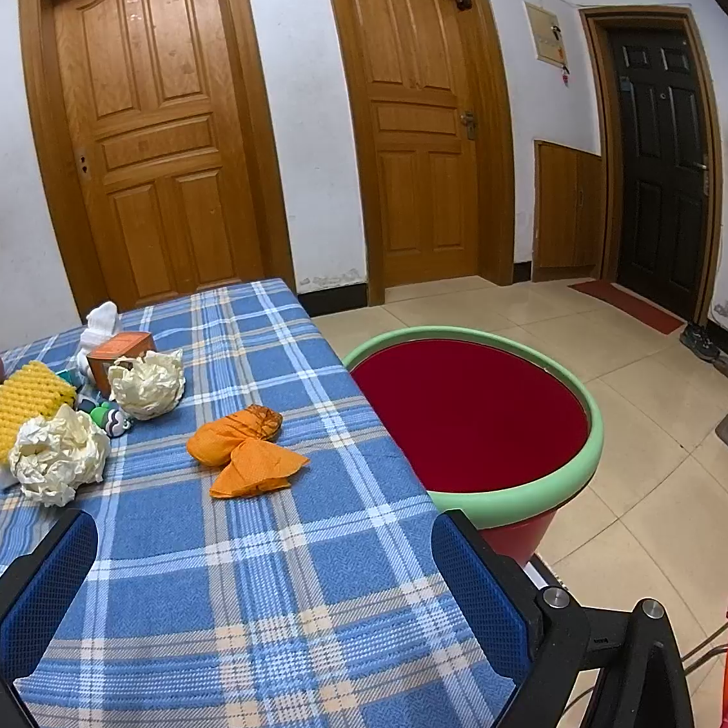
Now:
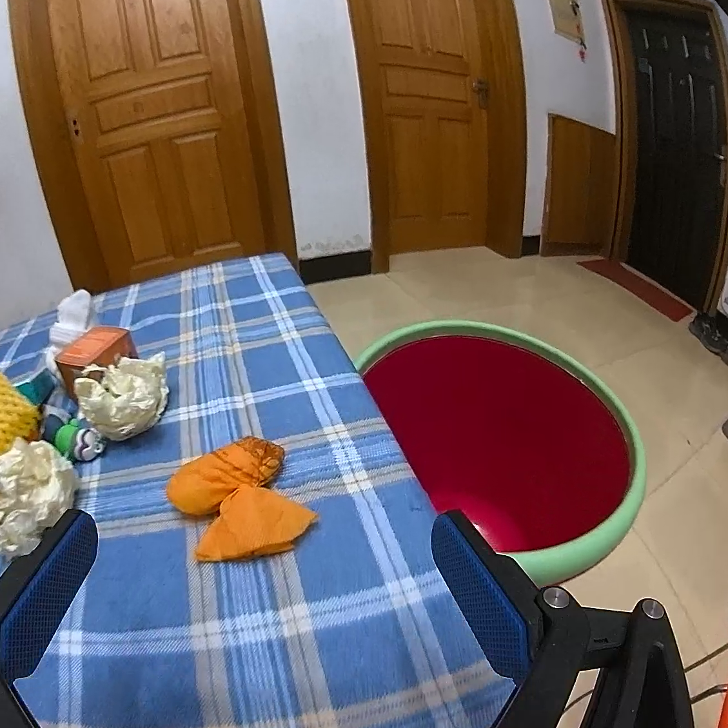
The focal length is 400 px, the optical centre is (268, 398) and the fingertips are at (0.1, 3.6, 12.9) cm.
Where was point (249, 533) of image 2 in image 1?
[254, 472]
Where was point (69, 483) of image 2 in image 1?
[103, 446]
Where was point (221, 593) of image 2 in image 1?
[231, 521]
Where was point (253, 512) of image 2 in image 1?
[257, 457]
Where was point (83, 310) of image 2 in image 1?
[110, 319]
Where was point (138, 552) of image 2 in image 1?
[161, 499]
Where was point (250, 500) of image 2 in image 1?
[254, 449]
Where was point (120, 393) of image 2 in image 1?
[147, 377]
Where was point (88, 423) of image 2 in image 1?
[117, 405]
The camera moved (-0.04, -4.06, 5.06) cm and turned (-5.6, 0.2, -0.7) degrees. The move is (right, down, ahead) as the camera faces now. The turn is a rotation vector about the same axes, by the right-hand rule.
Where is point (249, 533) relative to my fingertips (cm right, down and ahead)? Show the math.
In image 1: (254, 472)
Lens distortion: small
Corrected for the turn = (254, 472) rotated by (5.6, -0.2, 0.7) degrees = (252, 432)
Parallax in y = 432 - 533 = -101 px
Pixels from centre = 432 - 398 = 34 px
Depth = (focal length * move down - pixels from centre * move ahead) / parallax = (400 * (-4.06) - 34 * 5.06) / (-101) = (-1624 - 172.04) / (-101) = -1796.04 / (-101) = 17.8 cm
Right of the camera: about -0.8 cm
Down from the camera: about 6.3 cm
From the fingertips = (right, down, depth) - fingertips = (-0.8, 6.3, 17.8) - (0.1, 3.6, 12.9) = (-0.9, 2.7, 4.9) cm
Is that point where the fingertips would close? no
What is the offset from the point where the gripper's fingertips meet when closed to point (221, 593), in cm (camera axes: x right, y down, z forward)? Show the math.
In image 1: (231, 521)
Lens distortion: too large to triangulate
Depth by eye: about 16.0 cm
Right of the camera: about -2.1 cm
Down from the camera: about 8.6 cm
From the fingertips = (right, down, depth) - fingertips = (-2.1, 8.6, 16.0) - (0.1, 3.6, 12.9) = (-2.2, 5.0, 3.1) cm
Is that point where the fingertips would close? no
